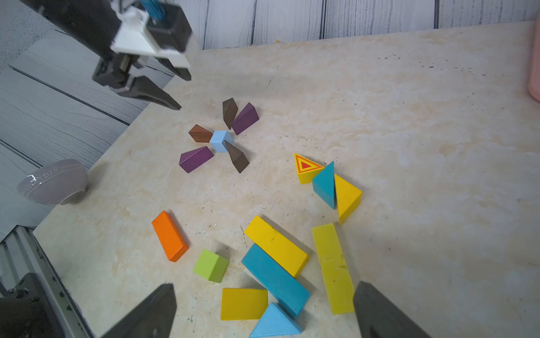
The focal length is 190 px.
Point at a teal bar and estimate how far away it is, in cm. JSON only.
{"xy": [274, 282], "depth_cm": 22.2}
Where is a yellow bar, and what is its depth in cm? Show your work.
Position in the image: (276, 246)
Edge pixels: (248, 225), (303, 267)
Size in the image = √((303 - 248)² + (267 - 225)²) = 69 px
Physical size ≈ 8.8 cm
Distance from the camera = focal length · physical size / size in the image = 190 · 8.8 / 69 = 24.2 cm
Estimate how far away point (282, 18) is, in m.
0.507
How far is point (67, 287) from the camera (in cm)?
33.8
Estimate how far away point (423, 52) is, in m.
0.340
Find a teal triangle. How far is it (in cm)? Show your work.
Position in the image: (324, 187)
Edge pixels: (313, 186), (334, 185)
Size in the image = √((334 - 313)² + (186 - 185)²) = 21 px
Physical size ≈ 2.8 cm
Distance from the camera = focal length · physical size / size in the image = 190 · 2.8 / 21 = 25.3 cm
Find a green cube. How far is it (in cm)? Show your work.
Position in the image: (211, 265)
Edge pixels: (197, 260), (224, 272)
Size in the image = √((224 - 197)² + (272 - 260)²) = 30 px
Physical size ≈ 3.9 cm
Distance from the camera = focal length · physical size / size in the image = 190 · 3.9 / 30 = 24.7 cm
